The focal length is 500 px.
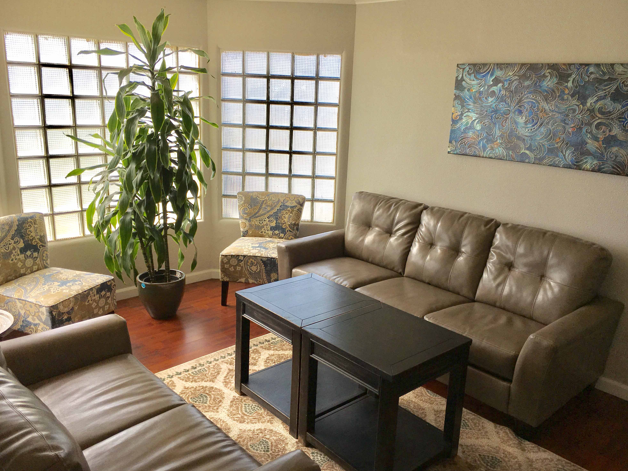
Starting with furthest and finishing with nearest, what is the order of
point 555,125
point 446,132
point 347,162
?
point 347,162
point 446,132
point 555,125

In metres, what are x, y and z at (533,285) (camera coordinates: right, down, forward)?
(1.27, 0.29, 2.91)

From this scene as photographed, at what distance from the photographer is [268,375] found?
112 inches

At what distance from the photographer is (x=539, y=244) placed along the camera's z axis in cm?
296

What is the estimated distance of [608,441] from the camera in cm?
255

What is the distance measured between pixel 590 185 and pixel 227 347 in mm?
2456

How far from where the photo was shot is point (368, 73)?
4105 millimetres

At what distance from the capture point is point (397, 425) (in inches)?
93.3

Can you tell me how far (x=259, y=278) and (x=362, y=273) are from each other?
2.79 feet

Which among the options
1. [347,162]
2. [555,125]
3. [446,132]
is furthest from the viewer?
[347,162]

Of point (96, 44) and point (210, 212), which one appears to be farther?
point (210, 212)

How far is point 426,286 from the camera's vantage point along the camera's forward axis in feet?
10.9

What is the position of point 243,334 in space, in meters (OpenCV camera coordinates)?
(-0.38, 0.53, 2.70)

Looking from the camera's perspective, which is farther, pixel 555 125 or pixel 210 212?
pixel 210 212

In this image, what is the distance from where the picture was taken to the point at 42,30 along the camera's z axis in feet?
11.0

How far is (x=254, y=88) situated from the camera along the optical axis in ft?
14.1

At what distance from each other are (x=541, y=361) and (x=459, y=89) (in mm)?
1960

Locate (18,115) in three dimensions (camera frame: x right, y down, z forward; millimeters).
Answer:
(-1997, -812, 3401)

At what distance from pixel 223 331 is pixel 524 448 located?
6.66ft

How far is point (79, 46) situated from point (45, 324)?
6.44ft

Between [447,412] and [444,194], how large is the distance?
5.93 feet

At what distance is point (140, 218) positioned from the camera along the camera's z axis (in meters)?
3.39
